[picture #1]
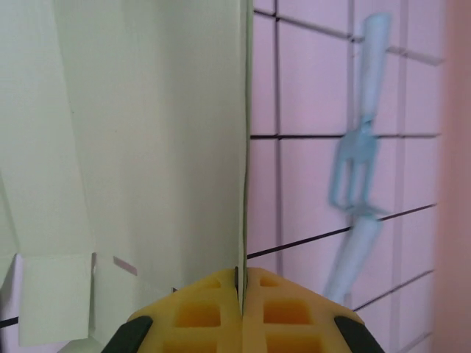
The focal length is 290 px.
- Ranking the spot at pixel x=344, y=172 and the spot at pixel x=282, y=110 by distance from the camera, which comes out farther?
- the spot at pixel x=344, y=172
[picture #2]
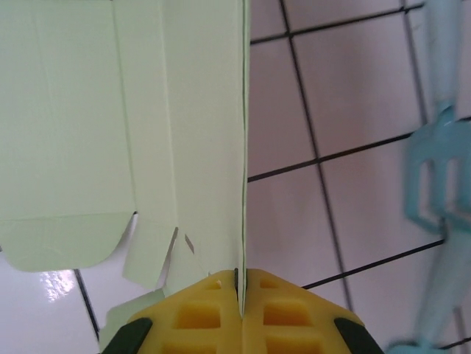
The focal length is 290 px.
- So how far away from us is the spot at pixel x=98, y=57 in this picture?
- 0.196 m
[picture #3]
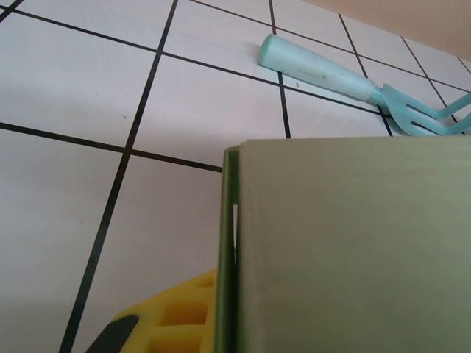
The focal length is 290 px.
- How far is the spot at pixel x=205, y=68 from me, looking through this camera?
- 0.222 m
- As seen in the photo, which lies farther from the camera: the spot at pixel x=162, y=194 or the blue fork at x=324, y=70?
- the blue fork at x=324, y=70
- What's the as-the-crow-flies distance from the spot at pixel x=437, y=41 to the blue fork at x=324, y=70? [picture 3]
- 0.314 m
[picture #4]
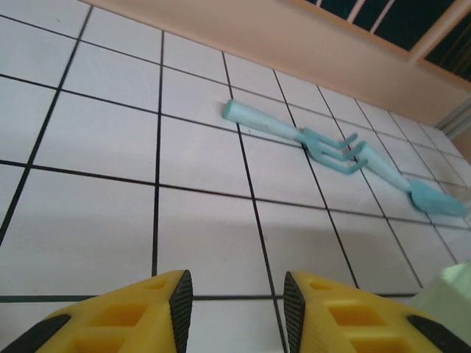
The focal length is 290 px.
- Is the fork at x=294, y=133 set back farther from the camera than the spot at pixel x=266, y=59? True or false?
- false
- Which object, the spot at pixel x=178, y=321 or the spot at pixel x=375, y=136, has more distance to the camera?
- the spot at pixel x=375, y=136
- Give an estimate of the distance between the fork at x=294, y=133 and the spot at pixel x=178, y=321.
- 0.338 m
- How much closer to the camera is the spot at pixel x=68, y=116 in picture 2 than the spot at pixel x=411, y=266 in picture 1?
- 0.197 m
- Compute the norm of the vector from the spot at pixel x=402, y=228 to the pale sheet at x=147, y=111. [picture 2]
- 0.230 m
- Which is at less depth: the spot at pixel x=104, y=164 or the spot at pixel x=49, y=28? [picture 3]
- the spot at pixel x=104, y=164
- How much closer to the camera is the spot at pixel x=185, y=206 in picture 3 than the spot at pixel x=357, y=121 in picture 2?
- 0.086 m
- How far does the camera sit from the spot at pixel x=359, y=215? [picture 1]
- 0.297 m
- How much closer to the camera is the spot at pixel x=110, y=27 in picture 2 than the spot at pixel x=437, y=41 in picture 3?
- 0.230 m
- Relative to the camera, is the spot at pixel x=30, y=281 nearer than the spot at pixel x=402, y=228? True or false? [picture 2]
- true
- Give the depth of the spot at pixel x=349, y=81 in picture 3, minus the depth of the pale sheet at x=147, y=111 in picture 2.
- 0.040 m
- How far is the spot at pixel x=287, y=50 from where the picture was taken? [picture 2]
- 0.222 m
